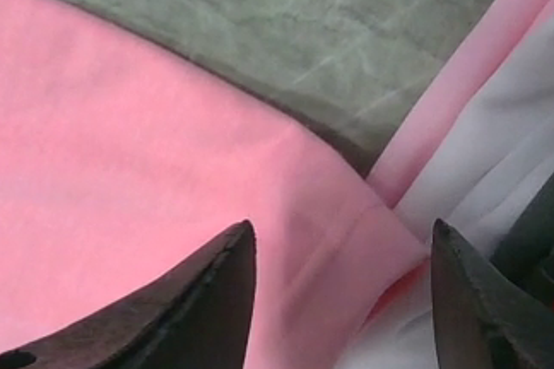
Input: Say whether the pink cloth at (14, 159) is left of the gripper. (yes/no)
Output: yes
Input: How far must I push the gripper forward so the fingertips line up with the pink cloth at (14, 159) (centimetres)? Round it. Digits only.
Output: 3
